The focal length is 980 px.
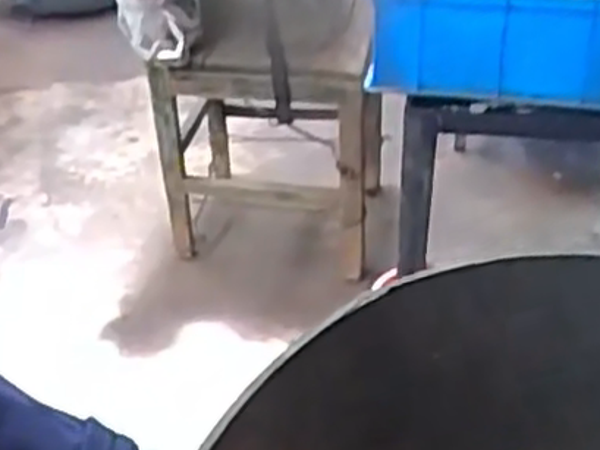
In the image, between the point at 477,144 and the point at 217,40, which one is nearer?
the point at 217,40

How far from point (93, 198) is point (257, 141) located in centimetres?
43.1

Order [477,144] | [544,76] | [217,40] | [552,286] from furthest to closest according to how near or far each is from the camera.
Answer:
[477,144], [217,40], [544,76], [552,286]

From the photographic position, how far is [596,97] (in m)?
1.193

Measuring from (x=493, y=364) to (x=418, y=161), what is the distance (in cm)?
70.9

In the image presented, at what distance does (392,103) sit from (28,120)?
112.2 cm

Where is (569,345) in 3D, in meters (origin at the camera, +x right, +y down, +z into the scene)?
(0.148, 0.066, 0.550)

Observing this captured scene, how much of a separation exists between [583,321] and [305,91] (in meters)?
1.351

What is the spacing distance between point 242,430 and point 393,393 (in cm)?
9.7

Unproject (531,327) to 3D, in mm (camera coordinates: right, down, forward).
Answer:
(126, 56, 545)

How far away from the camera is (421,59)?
119.8cm

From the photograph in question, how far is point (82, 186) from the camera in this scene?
7.942ft

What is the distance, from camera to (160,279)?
2.046m

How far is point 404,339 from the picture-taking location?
53.2 cm

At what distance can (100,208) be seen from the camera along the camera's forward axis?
2.377m

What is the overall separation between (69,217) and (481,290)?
1987mm

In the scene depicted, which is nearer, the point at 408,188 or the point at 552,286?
the point at 552,286

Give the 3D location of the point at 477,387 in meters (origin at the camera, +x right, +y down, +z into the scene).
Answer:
(0.099, 0.091, 0.557)

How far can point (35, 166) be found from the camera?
2.549 metres

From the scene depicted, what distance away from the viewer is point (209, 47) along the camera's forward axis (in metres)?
1.806

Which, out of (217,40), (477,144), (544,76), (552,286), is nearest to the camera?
(552,286)

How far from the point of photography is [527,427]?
58.1 cm

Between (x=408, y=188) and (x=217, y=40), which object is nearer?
(x=408, y=188)
